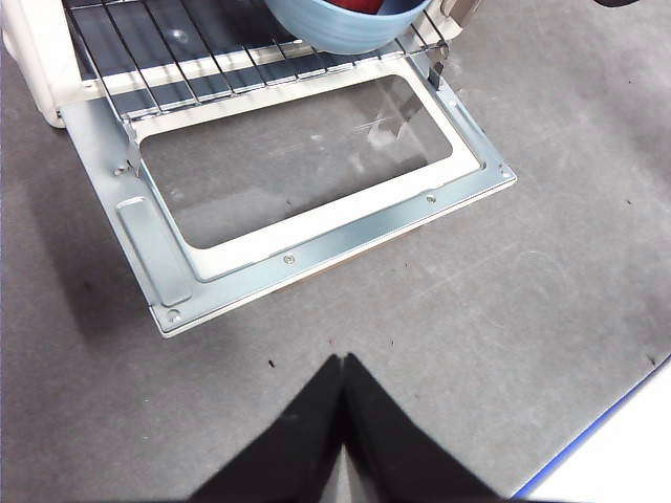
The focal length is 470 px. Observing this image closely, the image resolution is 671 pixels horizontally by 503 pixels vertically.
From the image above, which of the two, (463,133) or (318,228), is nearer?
(318,228)

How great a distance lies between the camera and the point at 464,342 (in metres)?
0.365

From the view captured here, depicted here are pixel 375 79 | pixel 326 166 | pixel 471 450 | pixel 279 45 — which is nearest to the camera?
pixel 471 450

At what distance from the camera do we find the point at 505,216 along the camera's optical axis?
1.422 feet

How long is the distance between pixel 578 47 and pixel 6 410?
667 millimetres

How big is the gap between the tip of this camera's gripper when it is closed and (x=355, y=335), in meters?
0.220

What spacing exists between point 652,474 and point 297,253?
321 mm

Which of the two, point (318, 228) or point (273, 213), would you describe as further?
point (273, 213)

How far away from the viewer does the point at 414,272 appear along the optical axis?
37.8 cm

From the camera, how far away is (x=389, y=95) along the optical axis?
45.7 cm

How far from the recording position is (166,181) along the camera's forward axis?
34.9 cm

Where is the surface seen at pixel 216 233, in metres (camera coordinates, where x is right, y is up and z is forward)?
(-0.091, 0.014, 0.343)

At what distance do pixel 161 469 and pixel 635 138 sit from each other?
22.47 inches

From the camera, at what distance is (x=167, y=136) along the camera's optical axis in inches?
14.37

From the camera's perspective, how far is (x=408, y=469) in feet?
0.232

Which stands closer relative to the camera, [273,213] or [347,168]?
[273,213]

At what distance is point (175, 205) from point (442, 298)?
0.214 meters

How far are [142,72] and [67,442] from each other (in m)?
0.229

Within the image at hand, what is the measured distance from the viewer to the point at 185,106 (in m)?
0.331

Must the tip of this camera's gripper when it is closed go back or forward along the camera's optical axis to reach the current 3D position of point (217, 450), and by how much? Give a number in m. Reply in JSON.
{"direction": "forward", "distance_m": 0.162}

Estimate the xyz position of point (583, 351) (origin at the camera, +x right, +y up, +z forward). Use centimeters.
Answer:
(19.7, -8.2, 39.3)

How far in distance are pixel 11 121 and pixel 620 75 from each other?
2.099 feet

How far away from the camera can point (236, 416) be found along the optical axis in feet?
0.970

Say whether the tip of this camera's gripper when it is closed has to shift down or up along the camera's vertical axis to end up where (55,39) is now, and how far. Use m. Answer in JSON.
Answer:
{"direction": "up", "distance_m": 0.144}

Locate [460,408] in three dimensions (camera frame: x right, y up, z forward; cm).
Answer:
(8.4, -11.2, 34.1)

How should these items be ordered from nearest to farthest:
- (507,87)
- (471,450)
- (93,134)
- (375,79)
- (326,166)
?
(93,134) → (471,450) → (326,166) → (375,79) → (507,87)

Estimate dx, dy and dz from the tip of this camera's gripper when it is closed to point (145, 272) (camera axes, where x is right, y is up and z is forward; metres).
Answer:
(-0.114, 0.018, 0.149)
